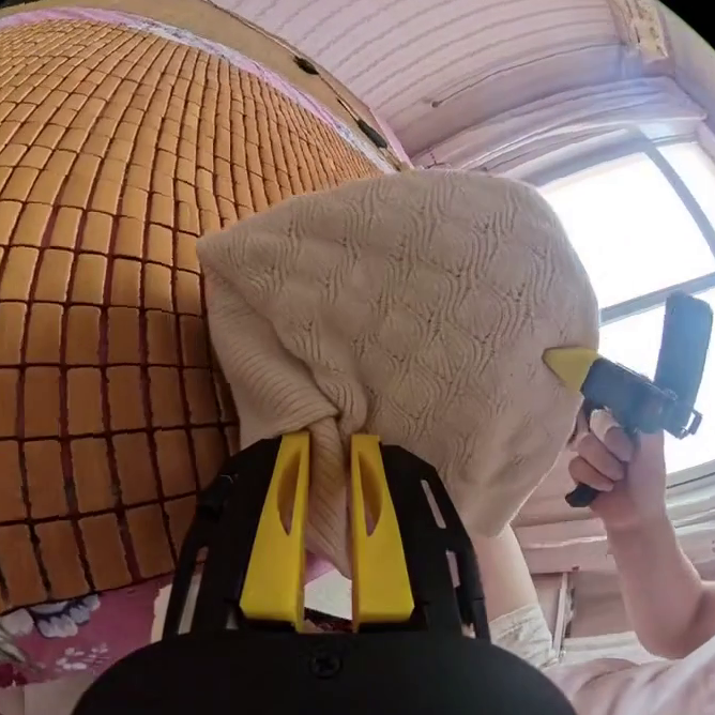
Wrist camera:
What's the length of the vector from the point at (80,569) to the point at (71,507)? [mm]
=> 32 mm
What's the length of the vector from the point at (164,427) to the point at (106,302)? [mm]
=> 87 mm
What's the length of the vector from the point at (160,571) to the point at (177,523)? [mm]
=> 29 mm
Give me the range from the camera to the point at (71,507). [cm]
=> 9.0 cm
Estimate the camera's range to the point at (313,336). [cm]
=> 11.8 cm
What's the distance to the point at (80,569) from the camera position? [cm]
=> 7.9 cm
